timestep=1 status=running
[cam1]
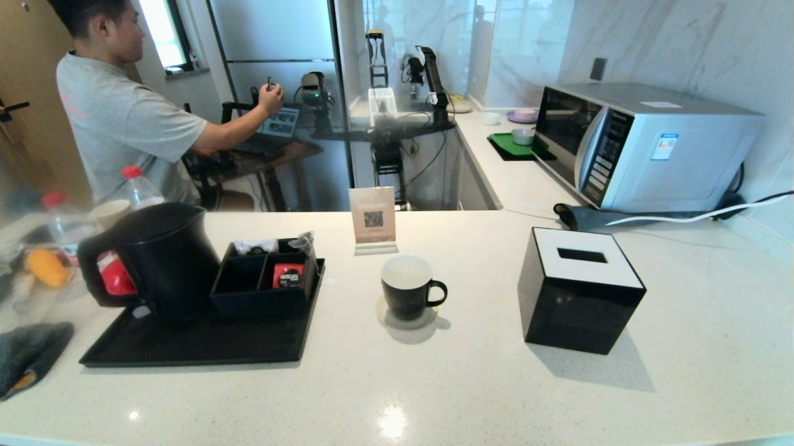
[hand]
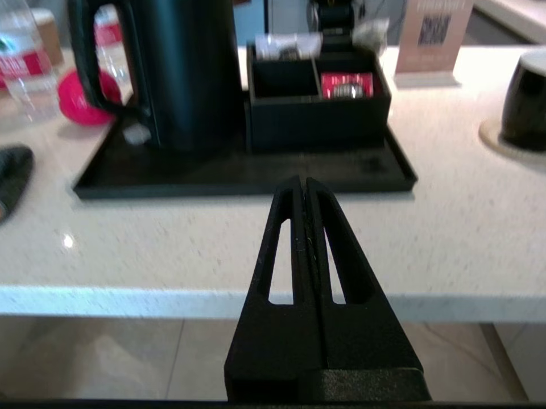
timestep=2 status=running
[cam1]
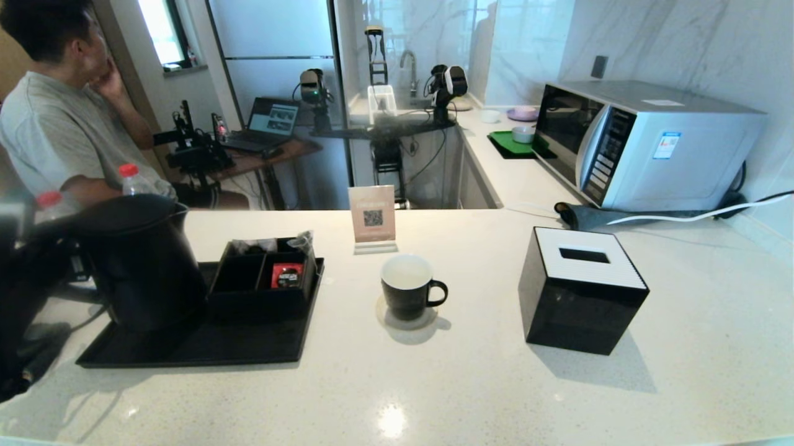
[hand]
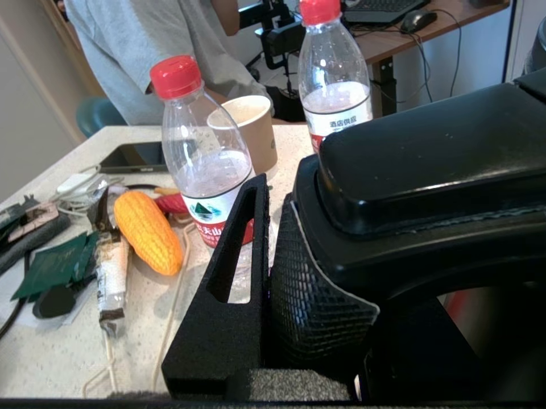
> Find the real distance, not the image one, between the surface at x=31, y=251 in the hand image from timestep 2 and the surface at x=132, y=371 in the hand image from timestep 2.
Straight line: 27 centimetres.
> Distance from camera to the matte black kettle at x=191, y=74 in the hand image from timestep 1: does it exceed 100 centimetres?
No.
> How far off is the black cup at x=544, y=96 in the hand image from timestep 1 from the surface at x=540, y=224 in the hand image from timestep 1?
Looks like 15 centimetres.
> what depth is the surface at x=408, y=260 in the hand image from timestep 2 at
The surface at x=408, y=260 in the hand image from timestep 2 sits about 6 centimetres away.
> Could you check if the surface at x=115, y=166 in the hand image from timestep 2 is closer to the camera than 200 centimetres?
Yes.
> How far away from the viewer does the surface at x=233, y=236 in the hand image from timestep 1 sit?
35 centimetres or so.
